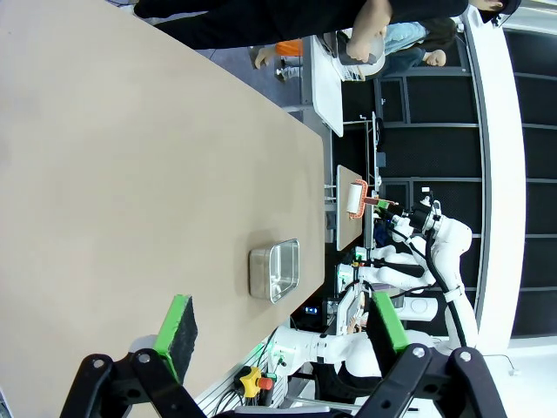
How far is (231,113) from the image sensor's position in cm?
58.8

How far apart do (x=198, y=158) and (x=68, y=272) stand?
0.284m

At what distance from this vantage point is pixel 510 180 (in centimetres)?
348.8

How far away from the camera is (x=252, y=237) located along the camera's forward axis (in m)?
0.680

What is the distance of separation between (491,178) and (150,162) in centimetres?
445.9

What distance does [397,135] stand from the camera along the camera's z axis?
4.433 m

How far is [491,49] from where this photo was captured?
11.335ft

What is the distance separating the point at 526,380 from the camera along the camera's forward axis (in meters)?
2.698

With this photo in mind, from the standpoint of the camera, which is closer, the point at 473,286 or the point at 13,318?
the point at 13,318

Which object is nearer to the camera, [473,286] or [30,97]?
[30,97]

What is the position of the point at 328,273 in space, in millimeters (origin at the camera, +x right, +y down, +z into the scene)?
(341, 406, 2092)

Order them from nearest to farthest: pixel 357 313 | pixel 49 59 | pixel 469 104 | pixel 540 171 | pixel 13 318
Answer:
1. pixel 13 318
2. pixel 49 59
3. pixel 357 313
4. pixel 540 171
5. pixel 469 104

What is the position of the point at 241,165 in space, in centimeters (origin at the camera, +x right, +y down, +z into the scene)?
(-7.4, -9.7, 63.1)

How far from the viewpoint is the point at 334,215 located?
2.125 m

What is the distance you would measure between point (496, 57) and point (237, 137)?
4.840 m

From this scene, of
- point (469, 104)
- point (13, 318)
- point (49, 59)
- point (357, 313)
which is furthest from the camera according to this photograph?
point (469, 104)

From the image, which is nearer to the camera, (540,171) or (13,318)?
(13,318)

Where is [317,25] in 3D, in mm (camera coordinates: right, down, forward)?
(138, -664, 976)

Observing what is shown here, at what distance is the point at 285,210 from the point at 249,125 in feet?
0.908

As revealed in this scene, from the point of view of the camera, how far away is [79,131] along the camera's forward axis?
29.1 cm

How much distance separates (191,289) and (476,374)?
17.92 inches

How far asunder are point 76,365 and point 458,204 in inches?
187.00

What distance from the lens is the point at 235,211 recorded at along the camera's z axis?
61.2cm
